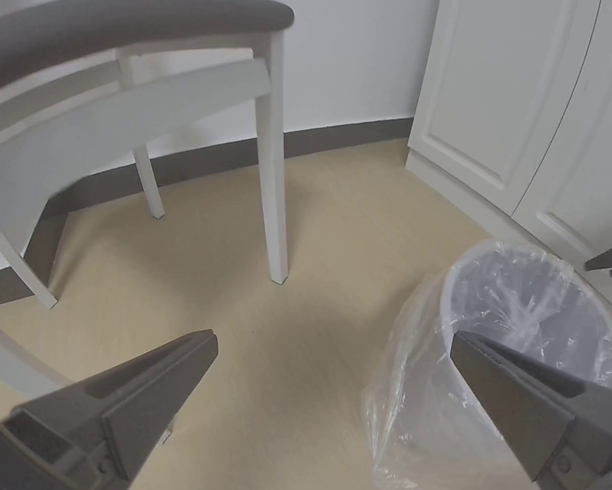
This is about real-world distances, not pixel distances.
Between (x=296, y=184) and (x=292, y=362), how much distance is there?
0.494 metres

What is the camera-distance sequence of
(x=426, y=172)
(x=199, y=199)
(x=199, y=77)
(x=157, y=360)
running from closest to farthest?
(x=157, y=360)
(x=199, y=77)
(x=199, y=199)
(x=426, y=172)

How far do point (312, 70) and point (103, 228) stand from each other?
0.723 meters

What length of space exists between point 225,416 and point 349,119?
0.888 m

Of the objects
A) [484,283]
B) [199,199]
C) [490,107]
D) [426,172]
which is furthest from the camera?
[426,172]

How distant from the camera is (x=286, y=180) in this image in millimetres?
749

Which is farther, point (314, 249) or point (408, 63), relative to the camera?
point (408, 63)

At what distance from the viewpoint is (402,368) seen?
0.215 metres

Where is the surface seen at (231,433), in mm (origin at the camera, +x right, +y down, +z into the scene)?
(-108, 267, 326)

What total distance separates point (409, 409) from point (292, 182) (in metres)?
0.647

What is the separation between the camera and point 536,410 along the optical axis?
0.045 meters

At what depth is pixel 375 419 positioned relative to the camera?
0.214m

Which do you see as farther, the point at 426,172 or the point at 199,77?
the point at 426,172

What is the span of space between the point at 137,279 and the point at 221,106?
441 millimetres

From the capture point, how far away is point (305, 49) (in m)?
0.605

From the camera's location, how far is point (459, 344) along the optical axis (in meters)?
0.084

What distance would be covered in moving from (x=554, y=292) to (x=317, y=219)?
0.502 meters

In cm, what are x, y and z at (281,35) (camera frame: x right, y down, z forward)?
(-3.0, -21.4, 21.6)

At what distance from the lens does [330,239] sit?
59.1cm

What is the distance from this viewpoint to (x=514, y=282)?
254mm

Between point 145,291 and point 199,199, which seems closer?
point 145,291

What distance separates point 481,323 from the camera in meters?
0.280

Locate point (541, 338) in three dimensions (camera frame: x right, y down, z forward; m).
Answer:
(0.290, 0.130, 0.245)
